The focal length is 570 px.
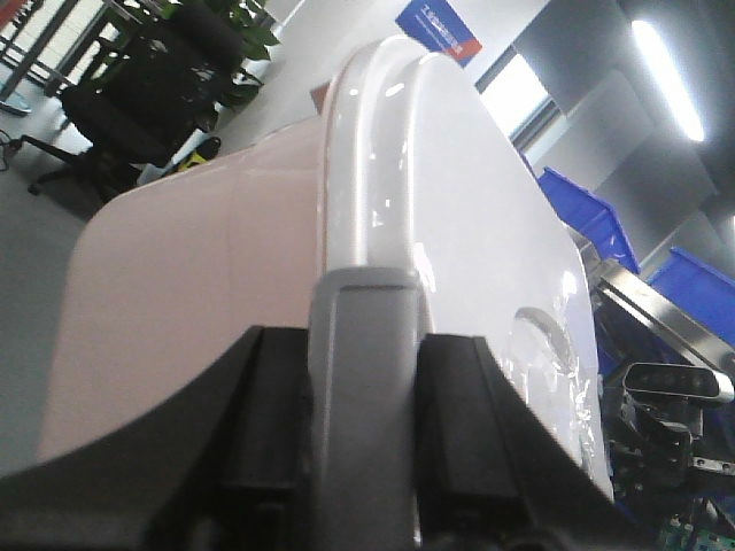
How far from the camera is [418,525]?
0.086 m

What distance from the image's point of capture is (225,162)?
9.23 inches

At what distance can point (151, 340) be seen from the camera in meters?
0.226

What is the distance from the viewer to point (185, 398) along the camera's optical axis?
0.085m

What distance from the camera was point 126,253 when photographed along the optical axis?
0.251 metres

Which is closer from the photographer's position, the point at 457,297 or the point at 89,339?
the point at 457,297

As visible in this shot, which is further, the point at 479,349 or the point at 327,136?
the point at 327,136

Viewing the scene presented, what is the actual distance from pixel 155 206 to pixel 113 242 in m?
0.027

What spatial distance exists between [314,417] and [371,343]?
1.6 centimetres

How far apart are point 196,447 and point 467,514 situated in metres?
0.035

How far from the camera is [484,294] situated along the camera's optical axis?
191mm

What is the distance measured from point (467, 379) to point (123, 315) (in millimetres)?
187

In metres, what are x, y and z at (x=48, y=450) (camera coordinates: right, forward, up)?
(-0.129, 0.243, -0.085)

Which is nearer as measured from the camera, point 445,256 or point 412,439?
point 412,439

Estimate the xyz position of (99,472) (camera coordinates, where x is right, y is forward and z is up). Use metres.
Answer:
(-0.029, 0.066, -0.025)

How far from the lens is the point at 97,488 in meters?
0.062

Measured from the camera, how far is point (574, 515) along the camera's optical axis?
6.7cm

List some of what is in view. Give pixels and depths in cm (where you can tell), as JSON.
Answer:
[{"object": "black office chair", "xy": [149, 98]}, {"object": "lid stand blue plastic crates", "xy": [592, 218]}, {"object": "flat lid", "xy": [482, 218], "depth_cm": 20.3}, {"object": "white bin", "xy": [195, 276], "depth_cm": 21.1}]
